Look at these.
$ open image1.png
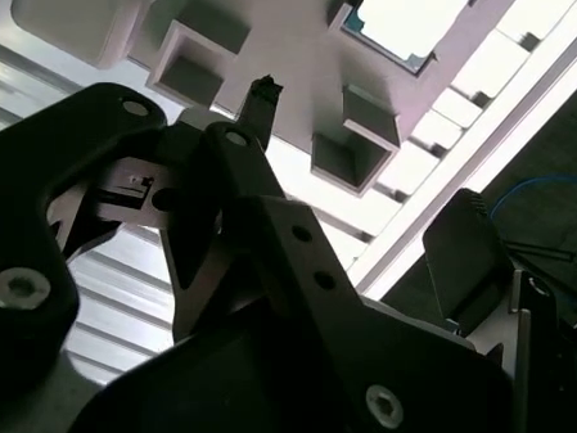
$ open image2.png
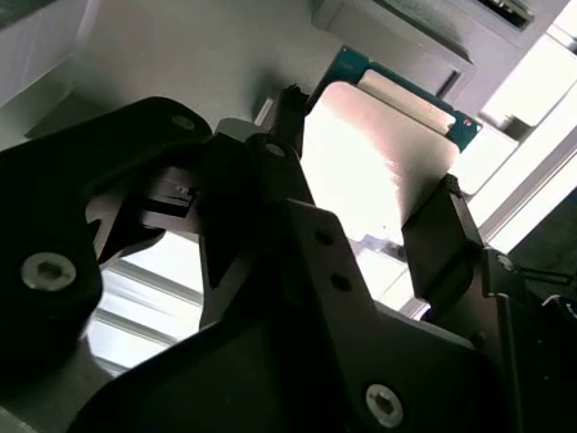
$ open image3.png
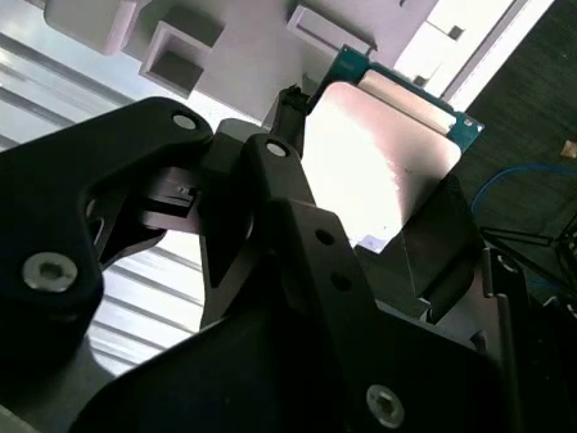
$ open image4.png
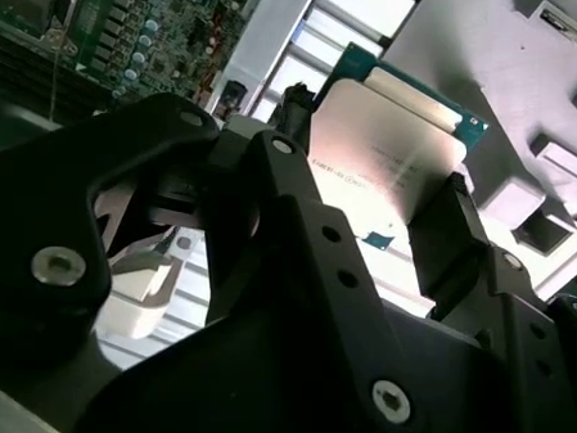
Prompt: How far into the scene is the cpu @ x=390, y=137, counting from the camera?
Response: About 14.2 cm from the camera.

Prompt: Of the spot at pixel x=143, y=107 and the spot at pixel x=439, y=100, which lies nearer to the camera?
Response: The spot at pixel x=143, y=107 is closer.

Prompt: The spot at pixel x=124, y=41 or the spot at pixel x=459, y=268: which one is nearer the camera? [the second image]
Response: The spot at pixel x=459, y=268 is in front.

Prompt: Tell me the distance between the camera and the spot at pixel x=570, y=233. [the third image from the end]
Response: Approximately 116.2 cm.

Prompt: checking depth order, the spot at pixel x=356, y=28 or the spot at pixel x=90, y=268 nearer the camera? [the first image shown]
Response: Pretty sure it's the spot at pixel x=356, y=28.

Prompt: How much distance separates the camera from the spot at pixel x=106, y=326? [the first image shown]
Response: About 42.2 cm from the camera.

